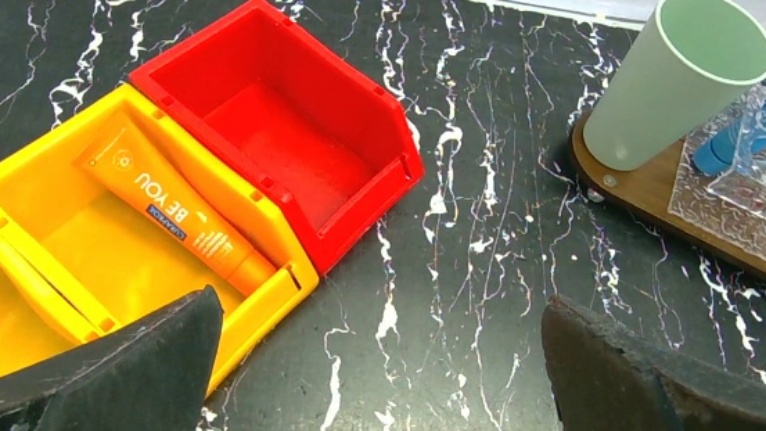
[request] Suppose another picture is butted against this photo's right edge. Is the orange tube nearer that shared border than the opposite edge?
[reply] no
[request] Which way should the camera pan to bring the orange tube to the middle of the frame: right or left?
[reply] left
